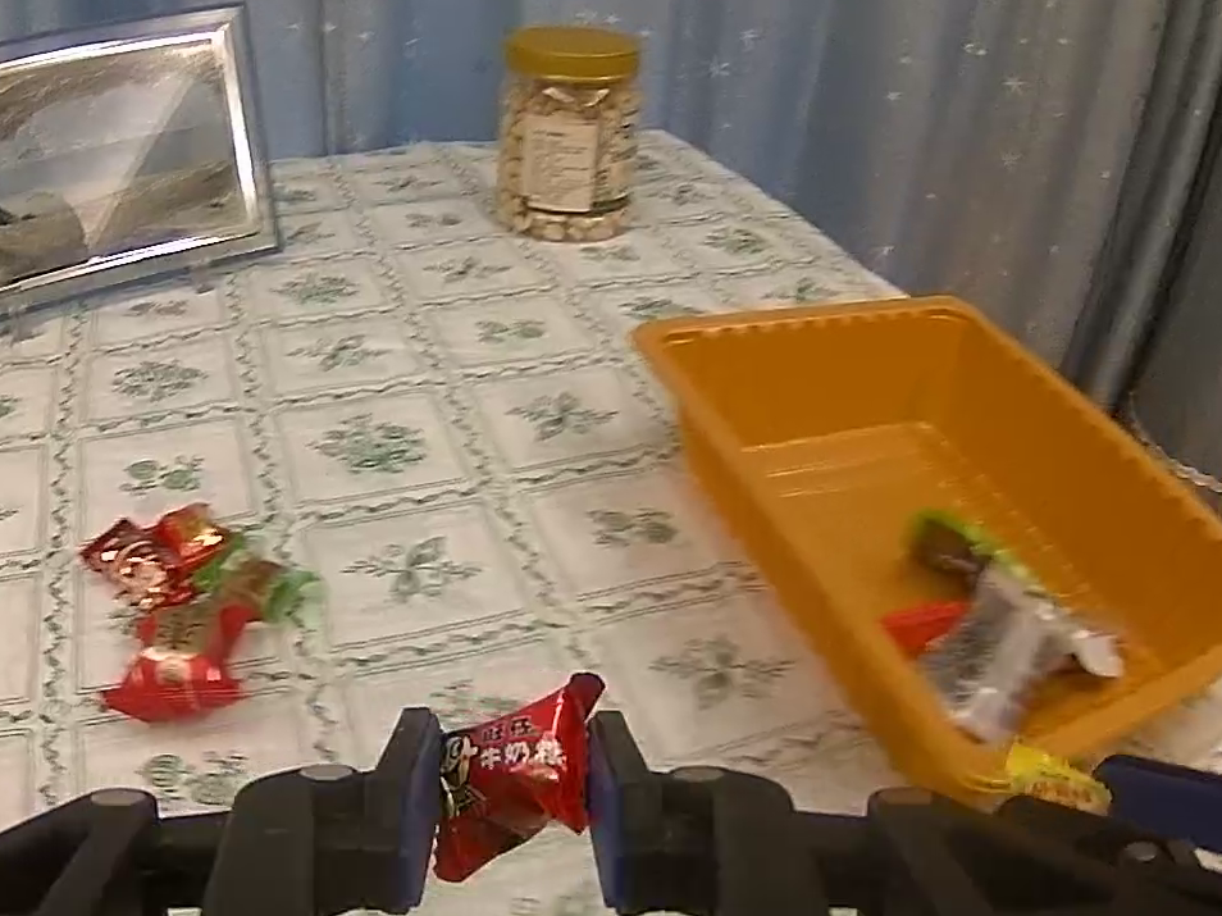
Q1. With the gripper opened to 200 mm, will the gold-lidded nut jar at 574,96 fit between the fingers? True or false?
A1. true

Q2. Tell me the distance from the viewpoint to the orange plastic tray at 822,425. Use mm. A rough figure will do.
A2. roughly 482 mm

